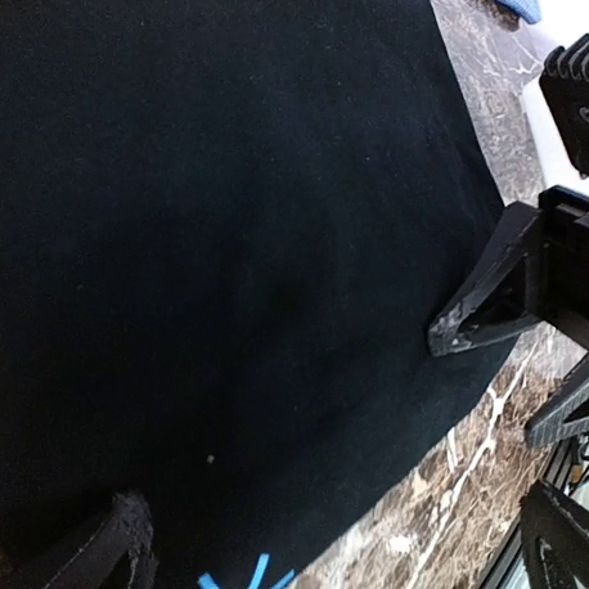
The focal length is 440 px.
Pointing the fingers straight at the black garment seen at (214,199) calls for a shift of 3.7 cm to the left and 5.7 cm up.
Looking down the gripper's axis, the fingertips are behind the black garment by 6.5 cm.
